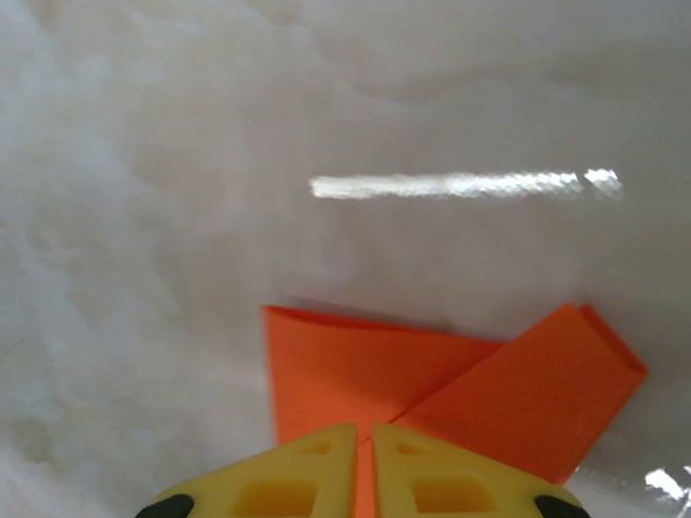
Operator: how do i move the hand so it points straight at the orange paper at (363, 362), left/right and up/down
Robot: I'd say 1 millimetre left and 9 millimetres up.
Operator: Compute the depth of the orange paper at (363, 362) in camera coordinates.
Robot: 102 millimetres, roughly.
